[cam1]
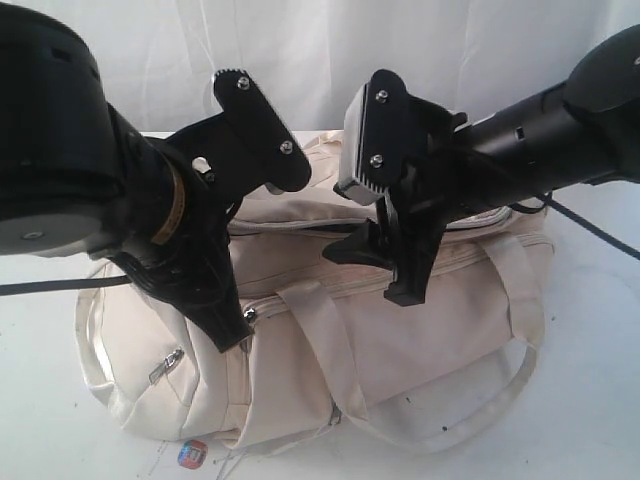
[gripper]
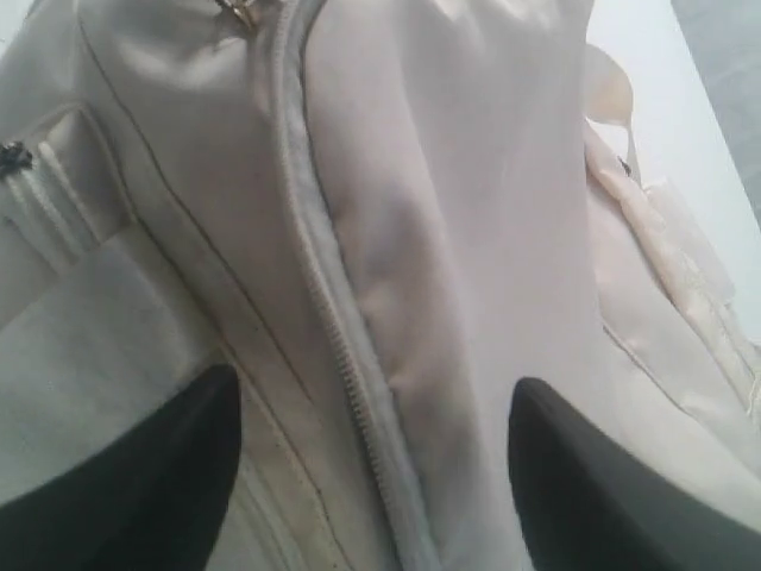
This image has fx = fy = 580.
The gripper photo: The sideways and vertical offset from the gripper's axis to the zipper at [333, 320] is 9 mm left and 18 mm up.
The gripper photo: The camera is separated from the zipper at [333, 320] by 122 mm.
